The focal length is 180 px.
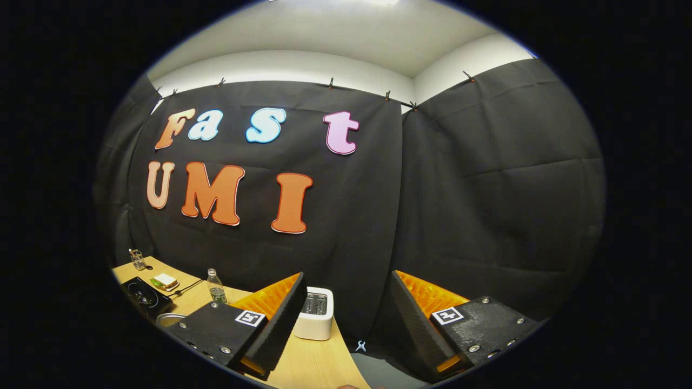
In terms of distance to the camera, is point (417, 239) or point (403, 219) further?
point (403, 219)

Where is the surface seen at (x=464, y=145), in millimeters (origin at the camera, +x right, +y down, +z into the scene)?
(482, -244, 563)

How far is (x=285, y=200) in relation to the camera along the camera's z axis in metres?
0.707

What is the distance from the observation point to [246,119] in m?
0.693

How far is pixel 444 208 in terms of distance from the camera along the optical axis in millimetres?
636

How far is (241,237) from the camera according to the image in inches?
26.31

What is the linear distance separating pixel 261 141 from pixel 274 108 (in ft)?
0.770

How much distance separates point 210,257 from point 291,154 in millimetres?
727

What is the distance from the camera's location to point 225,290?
21.29 inches

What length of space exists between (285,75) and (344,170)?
6.868 ft

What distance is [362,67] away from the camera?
6.342 feet

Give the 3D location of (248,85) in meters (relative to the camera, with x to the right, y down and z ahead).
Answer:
(-0.606, -0.790, 0.723)

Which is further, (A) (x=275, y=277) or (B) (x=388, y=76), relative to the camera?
(B) (x=388, y=76)

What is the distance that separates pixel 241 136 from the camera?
677 millimetres

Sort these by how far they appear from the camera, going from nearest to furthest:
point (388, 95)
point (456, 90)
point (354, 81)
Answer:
point (456, 90)
point (388, 95)
point (354, 81)

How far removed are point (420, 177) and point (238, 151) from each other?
90.3 centimetres

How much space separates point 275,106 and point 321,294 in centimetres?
98.6

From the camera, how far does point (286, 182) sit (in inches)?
27.91

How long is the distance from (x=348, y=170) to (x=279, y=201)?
1.136ft

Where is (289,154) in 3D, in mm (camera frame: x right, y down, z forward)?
(-256, -218, 721)

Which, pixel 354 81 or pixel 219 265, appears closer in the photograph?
pixel 219 265

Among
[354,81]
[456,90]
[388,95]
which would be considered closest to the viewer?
[456,90]

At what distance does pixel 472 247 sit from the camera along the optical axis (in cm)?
45.8
